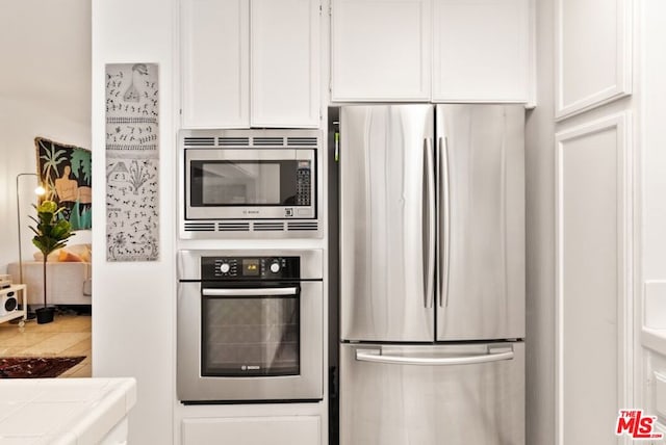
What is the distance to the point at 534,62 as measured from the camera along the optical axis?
2236 mm

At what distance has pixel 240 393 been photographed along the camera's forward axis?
7.15 feet

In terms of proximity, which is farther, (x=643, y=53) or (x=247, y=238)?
(x=247, y=238)

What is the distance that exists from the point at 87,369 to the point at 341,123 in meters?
2.37

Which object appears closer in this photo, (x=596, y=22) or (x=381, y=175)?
(x=596, y=22)

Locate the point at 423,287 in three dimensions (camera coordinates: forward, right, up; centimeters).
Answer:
(216, 40, -29)

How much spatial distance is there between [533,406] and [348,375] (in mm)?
875

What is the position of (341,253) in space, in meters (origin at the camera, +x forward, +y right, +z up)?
(2.18, 0.04, -0.14)

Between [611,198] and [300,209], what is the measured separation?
1226mm

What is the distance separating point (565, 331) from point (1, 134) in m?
4.74

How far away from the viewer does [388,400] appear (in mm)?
2156

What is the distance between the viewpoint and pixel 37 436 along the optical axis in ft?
2.66

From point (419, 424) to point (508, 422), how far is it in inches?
15.6

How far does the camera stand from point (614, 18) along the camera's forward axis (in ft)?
5.36

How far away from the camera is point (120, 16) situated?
2191mm

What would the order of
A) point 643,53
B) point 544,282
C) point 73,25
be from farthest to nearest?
point 73,25
point 544,282
point 643,53

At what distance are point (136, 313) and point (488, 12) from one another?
2091mm

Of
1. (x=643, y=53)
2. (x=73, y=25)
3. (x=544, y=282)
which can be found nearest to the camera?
(x=643, y=53)

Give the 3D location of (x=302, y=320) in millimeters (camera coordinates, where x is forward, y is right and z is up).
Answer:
(2201, -138, -441)

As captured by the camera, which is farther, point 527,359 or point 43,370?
point 43,370

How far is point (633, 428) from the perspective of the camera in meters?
1.53

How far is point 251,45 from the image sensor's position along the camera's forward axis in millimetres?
2201

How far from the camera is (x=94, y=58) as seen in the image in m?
2.20
